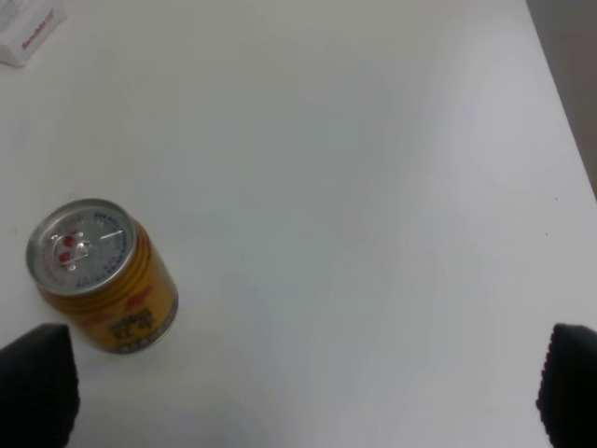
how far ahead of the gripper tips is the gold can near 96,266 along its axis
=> For the fingertips to be even with the gold can near 96,266, the arm must advance 16.2 cm.
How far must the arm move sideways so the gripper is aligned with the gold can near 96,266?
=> Measured sideways from the fingers, the position of the gold can near 96,266 is 10.7 cm left.
